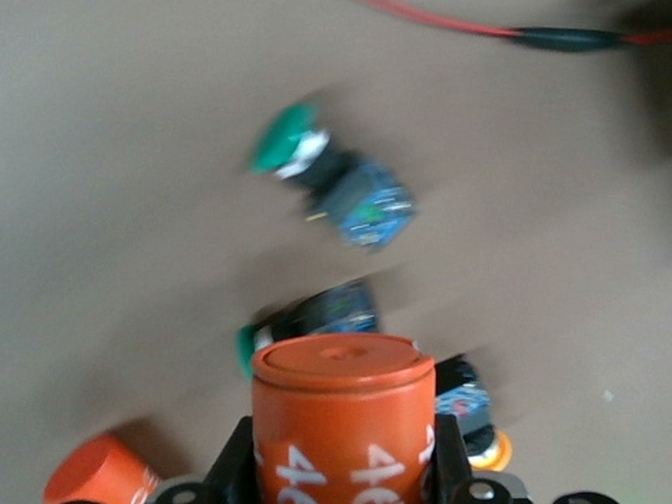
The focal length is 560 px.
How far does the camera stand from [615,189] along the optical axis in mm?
312

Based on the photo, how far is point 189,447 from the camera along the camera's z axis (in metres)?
0.38

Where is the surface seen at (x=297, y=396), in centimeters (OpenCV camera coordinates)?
(-0.8, 3.0, 11.9)

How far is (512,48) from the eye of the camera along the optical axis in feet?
0.89

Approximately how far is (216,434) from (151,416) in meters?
0.04

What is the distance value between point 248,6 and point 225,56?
25mm

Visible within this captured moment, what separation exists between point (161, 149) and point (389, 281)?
5.68 inches

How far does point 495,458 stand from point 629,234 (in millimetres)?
170

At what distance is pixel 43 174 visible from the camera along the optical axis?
11.17 inches

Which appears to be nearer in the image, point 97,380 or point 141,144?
point 141,144

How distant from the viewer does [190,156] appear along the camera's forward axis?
0.936ft

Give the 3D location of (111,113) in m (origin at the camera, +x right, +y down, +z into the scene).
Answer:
(-0.106, -0.066, 0.272)

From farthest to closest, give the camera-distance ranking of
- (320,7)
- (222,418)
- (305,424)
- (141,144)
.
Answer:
1. (222,418)
2. (141,144)
3. (320,7)
4. (305,424)

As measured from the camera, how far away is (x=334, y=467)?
0.12 metres

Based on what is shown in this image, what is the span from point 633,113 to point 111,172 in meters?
0.28

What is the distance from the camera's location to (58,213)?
0.29 m

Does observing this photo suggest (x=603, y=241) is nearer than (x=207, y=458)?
Yes

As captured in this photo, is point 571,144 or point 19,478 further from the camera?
point 19,478

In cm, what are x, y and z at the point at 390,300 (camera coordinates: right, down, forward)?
(3.3, 2.9, 33.6)

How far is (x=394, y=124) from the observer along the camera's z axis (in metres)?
0.29

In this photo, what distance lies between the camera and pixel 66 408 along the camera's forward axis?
35.2 cm

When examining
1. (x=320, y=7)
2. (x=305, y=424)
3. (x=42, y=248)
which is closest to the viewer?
(x=305, y=424)

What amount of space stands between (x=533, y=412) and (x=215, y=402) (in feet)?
0.72
